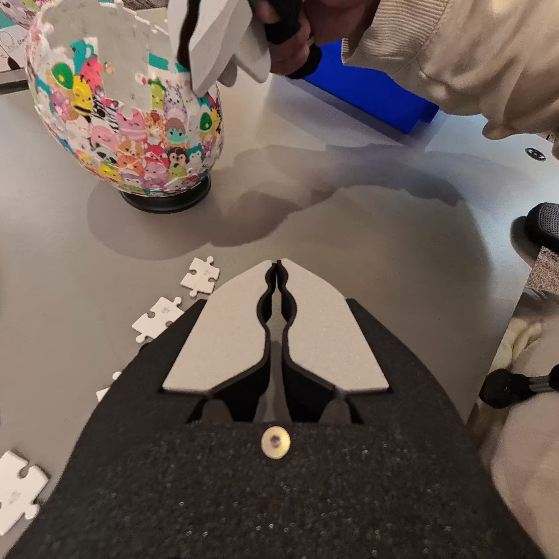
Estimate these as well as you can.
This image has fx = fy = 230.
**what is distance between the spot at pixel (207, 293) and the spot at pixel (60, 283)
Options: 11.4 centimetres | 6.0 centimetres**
11.4 centimetres

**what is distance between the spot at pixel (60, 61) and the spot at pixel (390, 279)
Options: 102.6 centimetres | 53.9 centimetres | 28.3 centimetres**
28.3 centimetres

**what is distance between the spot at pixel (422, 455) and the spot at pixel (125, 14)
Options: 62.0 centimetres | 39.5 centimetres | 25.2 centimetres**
25.2 centimetres

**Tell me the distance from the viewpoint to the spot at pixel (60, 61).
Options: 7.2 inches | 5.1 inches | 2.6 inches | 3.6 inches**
5.1 inches

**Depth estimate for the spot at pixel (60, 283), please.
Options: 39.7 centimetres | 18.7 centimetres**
18.7 centimetres

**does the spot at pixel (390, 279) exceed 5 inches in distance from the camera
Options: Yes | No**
Yes

